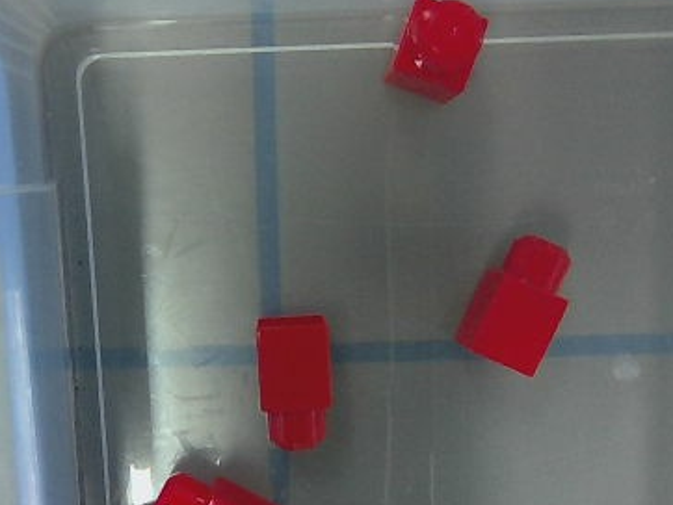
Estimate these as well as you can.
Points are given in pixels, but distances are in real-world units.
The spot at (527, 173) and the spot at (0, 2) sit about 23.4 cm from each other.
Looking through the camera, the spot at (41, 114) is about 38.1 cm away.
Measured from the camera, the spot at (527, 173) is 40.1 cm away.
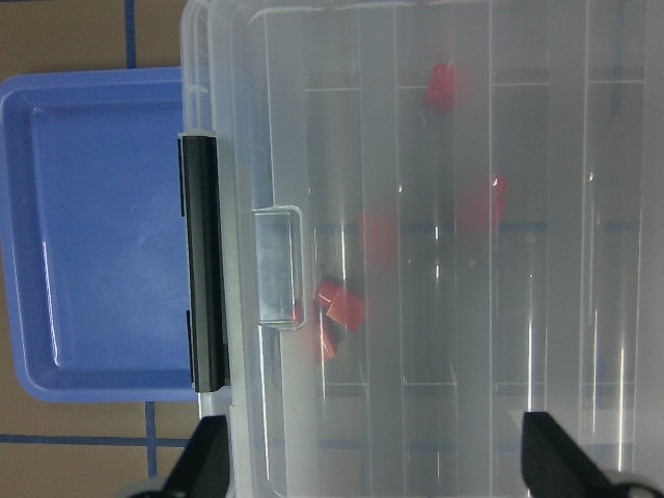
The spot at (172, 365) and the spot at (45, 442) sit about 17.8 cm from each other.
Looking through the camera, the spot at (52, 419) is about 53.4 cm away.
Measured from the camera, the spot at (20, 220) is 48.7 cm away.
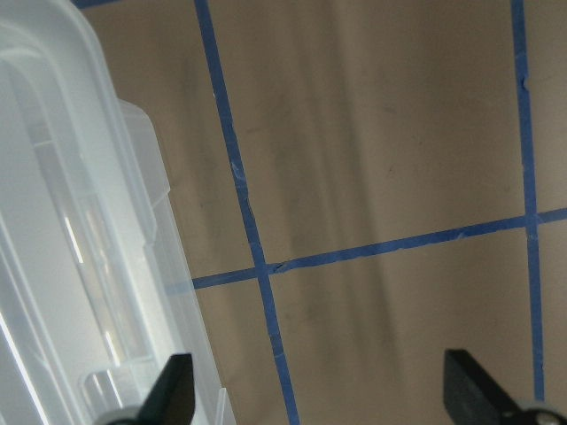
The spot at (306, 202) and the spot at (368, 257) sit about 7.3 cm from each other.
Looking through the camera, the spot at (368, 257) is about 36.0 cm away.
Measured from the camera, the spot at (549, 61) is 32.4 cm away.
